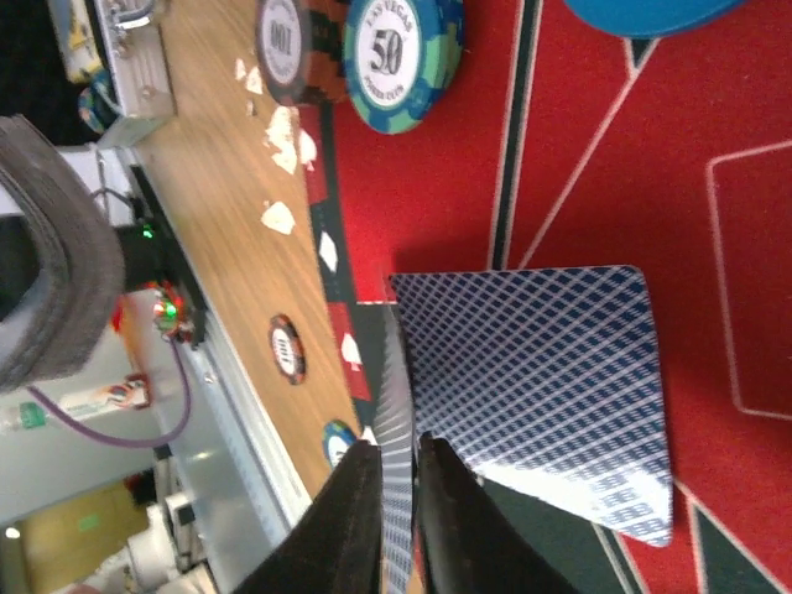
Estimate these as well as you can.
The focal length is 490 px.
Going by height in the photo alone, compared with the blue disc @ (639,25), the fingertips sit lower.
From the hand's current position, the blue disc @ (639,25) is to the right.
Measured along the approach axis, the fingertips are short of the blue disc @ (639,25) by 23 mm.
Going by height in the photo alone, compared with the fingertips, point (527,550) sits lower.
